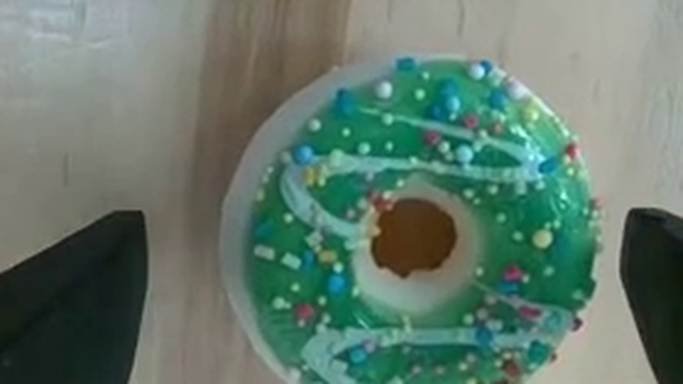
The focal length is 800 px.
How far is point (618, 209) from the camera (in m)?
0.120
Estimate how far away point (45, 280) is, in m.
0.082
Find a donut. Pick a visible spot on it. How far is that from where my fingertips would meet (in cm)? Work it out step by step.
Where the fingertips would meet: pixel (406, 255), depth ≈ 10.9 cm
Donut: pixel (412, 231), depth ≈ 10.6 cm
Forward = object depth - fingertip depth = 10.6 - 10.9 = -0.3 cm
Right of the fingertips ≈ 0.1 cm
Down from the fingertips ≈ -0.4 cm
Straight-line distance = sqrt(forward^2 + right^2 + down^2) = sqrt((-0.3)^2 + 0.1^2 + (-0.4)^2) = 0.5 cm
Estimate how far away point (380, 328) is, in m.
0.099
